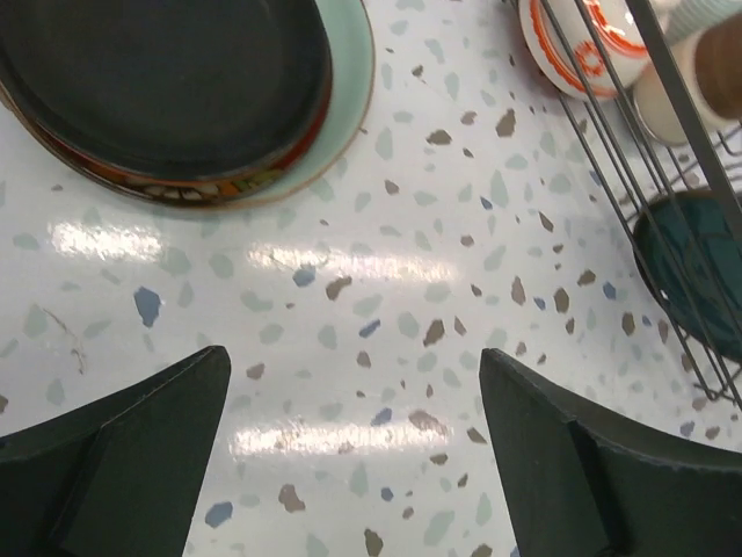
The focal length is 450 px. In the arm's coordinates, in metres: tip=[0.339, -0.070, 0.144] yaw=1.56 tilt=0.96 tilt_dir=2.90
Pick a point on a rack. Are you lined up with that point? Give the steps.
Rack: pixel (702, 360)
Going straight down, the gripper lands at: (291, 338)
Error right in the picture ≈ 0.360 m
Error up in the picture ≈ -0.023 m
Picture right, in the arm's axes = (cos(yaw), sin(yaw)) = (cos(1.56), sin(1.56)) = (0.011, 1.000)
Picture up, in the arm's axes = (-sin(yaw), cos(yaw)) = (-1.000, 0.011)
Move = error right * picture right + error up * picture up = 0.360 * (0.011, 1.000) + (-0.023) * (-1.000, 0.011) = (0.027, 0.360) m
New position = tip + move = (0.339, -0.070) + (0.027, 0.360) = (0.366, 0.290) m
Length of the move = sqrt(0.027^2 + 0.360^2) = 0.361 m
Lined up (within 0.02 m)? 0.361 >= 0.02, so no
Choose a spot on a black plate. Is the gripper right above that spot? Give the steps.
Black plate: pixel (164, 89)
Going straight down, the gripper lands at: (291, 338)
Error right in the picture ≈ -0.070 m
Error up in the picture ≈ 0.119 m
Picture right, in the arm's axes = (cos(yaw), sin(yaw)) = (cos(1.56), sin(1.56)) = (0.011, 1.000)
Picture up, in the arm's axes = (-sin(yaw), cos(yaw)) = (-1.000, 0.011)
Move = error right * picture right + error up * picture up = -0.070 * (0.011, 1.000) + 0.119 * (-1.000, 0.011) = (-0.120, -0.069) m
New position = tip + move = (0.339, -0.070) + (-0.120, -0.069) = (0.219, -0.139) m
Length of the move = sqrt((-0.120)^2 + (-0.069)^2) = 0.138 m
Lined up (within 0.02 m)? 0.138 >= 0.02, so no
